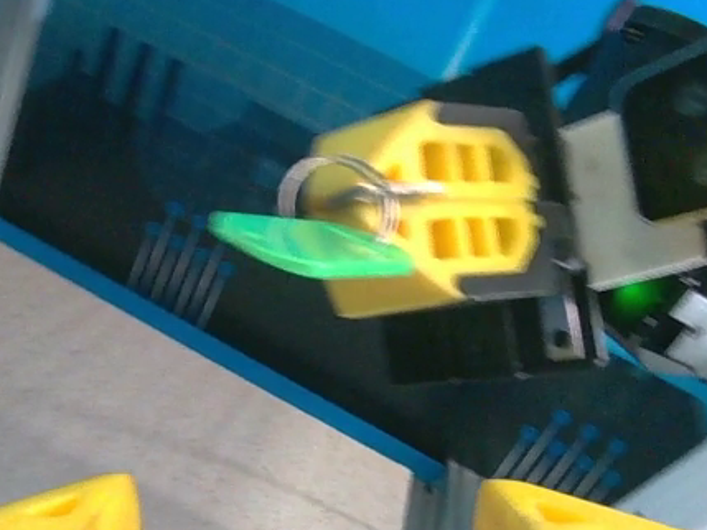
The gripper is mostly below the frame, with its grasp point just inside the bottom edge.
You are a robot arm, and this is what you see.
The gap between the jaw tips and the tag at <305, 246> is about 5.0 centimeters.
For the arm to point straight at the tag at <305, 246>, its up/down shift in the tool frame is 2.2 centimeters up.
